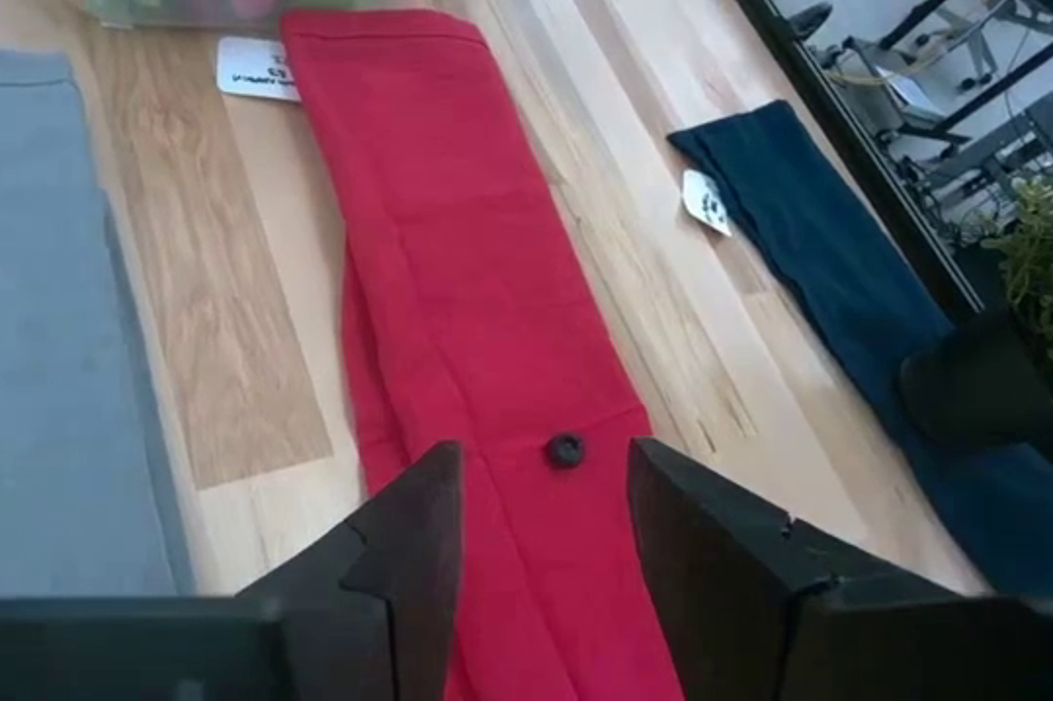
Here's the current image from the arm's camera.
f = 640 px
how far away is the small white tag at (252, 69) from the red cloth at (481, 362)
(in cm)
Around 17 centimeters.
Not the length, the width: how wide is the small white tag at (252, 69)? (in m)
Just about 0.03 meters.
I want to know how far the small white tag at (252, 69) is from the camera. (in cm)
28 centimeters.
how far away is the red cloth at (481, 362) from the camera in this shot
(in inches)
It's about 10 inches away.
